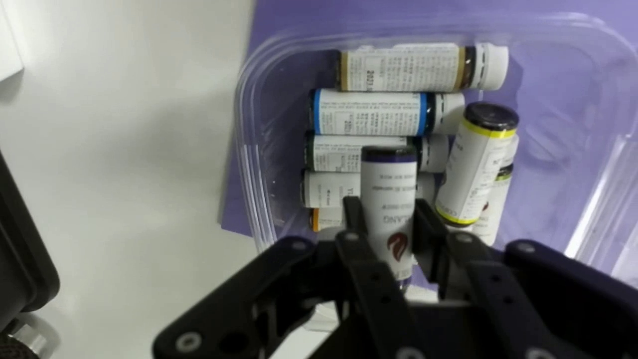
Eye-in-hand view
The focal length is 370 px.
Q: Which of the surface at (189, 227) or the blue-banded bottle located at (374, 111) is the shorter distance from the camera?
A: blue-banded bottle located at (374, 111)
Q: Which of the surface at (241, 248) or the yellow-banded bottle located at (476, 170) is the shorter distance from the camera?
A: yellow-banded bottle located at (476, 170)
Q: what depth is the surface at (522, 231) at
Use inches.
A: 9.6
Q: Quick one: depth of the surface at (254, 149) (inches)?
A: 9.1
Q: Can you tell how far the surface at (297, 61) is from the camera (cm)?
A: 19.7
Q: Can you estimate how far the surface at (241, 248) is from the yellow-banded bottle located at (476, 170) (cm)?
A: 19.1
